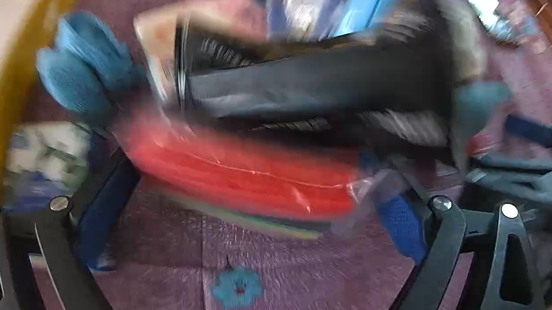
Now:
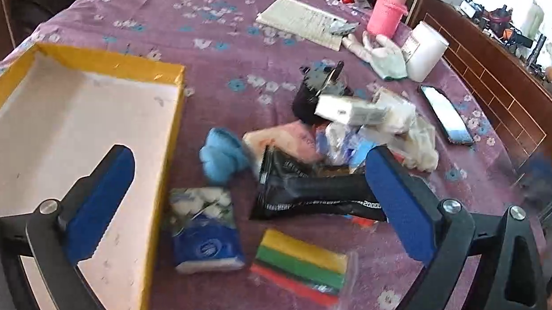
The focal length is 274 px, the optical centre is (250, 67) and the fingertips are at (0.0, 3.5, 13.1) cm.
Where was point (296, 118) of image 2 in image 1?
out of view
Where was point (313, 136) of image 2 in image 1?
[263, 10]
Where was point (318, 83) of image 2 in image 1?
out of view
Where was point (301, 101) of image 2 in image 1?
out of view
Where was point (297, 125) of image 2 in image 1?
out of view
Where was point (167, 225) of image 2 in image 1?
[2, 190]
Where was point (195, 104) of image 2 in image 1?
out of view
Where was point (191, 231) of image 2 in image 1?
[22, 202]
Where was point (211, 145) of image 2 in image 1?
[58, 47]
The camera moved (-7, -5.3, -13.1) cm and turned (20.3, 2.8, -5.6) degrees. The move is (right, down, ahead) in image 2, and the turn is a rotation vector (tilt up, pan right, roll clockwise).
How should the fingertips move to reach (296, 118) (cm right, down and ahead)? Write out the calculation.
Match in image 1: out of view, so can't triangulate
Depth ≈ 35.6 cm
Right of the camera ≈ 6.1 cm
Down from the camera ≈ 6.8 cm
Offset = (right, down, depth) - fingertips = (6.1, 6.8, 35.6) - (0.0, 3.5, 13.1) = (6.1, 3.3, 22.5) cm
Between the fingers? no
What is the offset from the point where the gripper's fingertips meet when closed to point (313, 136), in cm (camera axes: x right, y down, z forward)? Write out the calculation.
Match in image 1: (263, 10)
Lens distortion: small
With the camera's turn undone = (263, 10) rotated by (-20.3, -2.8, 5.6) degrees = (250, 109)
Parallax in x = 250 - 313 = -63 px
Pixels from centre = 250 - 250 = 0 px
Depth = (focal length * move right - pixels from centre * move ahead) / parallax = (274 * (-7) - 0 * (-13.1)) / (-63) = (-1918 - 0) / (-63) = -1918 / (-63) = 30.4 cm
Right of the camera ≈ 7.4 cm
Down from the camera ≈ 8.1 cm
Offset = (right, down, depth) - fingertips = (7.4, 8.1, 30.4) - (0.0, 3.5, 13.1) = (7.4, 4.6, 17.3) cm
Between the fingers? no
